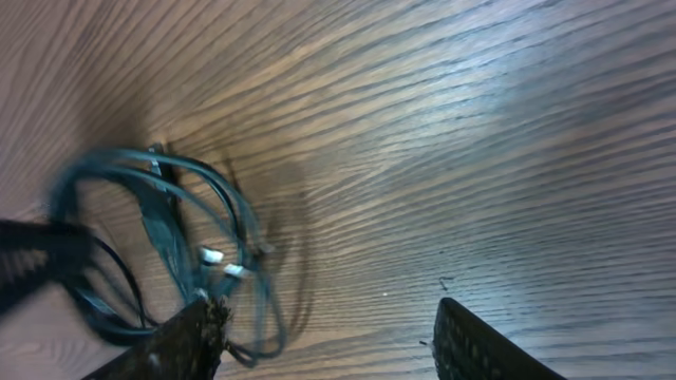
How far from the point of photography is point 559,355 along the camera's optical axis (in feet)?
0.53

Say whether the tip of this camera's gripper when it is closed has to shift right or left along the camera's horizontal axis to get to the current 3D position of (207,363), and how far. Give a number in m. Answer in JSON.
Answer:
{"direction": "left", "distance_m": 0.029}

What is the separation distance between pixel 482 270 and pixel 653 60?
10.6 centimetres

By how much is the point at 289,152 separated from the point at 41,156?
295mm

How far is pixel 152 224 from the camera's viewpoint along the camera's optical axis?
0.27 metres

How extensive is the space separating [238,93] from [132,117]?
0.352ft

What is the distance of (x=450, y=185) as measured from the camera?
16.3cm

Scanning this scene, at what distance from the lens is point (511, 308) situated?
16.5 centimetres

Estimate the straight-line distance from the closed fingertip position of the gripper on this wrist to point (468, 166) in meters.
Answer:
0.10

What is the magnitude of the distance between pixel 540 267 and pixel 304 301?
13.8 centimetres

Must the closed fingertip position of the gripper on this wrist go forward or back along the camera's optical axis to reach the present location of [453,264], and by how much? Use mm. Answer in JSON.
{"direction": "forward", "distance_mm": 78}

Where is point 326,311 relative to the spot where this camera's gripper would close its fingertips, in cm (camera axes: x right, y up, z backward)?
(-0.5, -4.4, -12.3)

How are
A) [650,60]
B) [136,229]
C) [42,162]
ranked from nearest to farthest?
[650,60]
[136,229]
[42,162]

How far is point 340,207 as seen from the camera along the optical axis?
0.19 metres

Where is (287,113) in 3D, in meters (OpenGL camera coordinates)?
(-0.027, 0.042, -0.194)

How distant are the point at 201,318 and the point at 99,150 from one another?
0.28 m

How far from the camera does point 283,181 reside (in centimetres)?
20.7

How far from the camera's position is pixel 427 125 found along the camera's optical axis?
161mm

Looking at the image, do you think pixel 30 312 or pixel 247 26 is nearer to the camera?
pixel 247 26

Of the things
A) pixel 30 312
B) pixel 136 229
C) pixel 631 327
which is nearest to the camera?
pixel 631 327

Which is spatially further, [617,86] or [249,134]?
[249,134]

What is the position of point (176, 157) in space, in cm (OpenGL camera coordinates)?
(-11.3, 2.2, -24.4)

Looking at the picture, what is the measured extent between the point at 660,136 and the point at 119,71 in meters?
0.31

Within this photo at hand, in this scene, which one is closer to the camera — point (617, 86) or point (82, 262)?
point (617, 86)

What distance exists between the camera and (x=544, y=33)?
13.3 cm

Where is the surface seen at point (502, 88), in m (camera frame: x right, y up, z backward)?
(0.071, 0.042, -0.144)

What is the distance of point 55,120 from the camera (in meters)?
0.31
